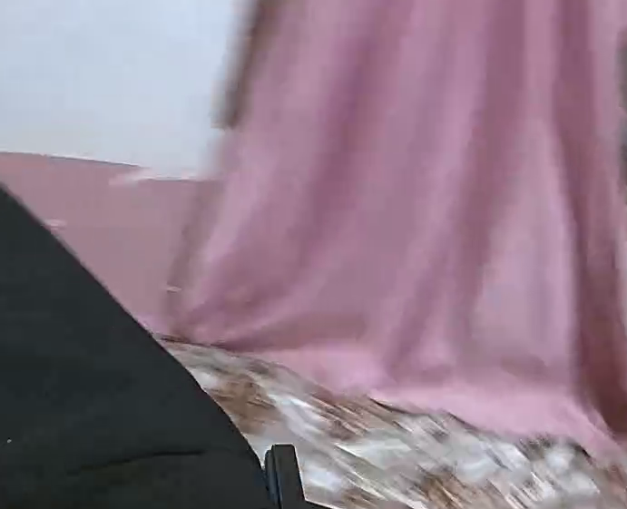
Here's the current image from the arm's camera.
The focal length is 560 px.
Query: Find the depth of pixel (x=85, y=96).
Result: Somewhere near 112.9 cm.
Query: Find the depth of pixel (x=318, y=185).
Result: Somewhere near 113.7 cm.
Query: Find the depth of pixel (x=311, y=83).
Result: Somewhere near 104.4 cm.
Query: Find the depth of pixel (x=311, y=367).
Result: Somewhere near 118.9 cm.
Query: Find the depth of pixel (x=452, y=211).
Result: Somewhere near 118.8 cm.
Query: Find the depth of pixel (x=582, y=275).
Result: Somewhere near 117.4 cm.
